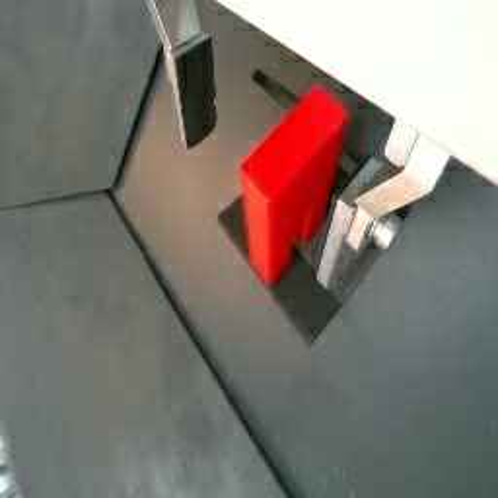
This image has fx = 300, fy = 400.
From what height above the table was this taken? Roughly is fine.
26cm.
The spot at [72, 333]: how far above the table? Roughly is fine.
8cm.
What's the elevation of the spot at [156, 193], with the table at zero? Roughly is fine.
0cm.
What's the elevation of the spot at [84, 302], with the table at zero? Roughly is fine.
6cm.
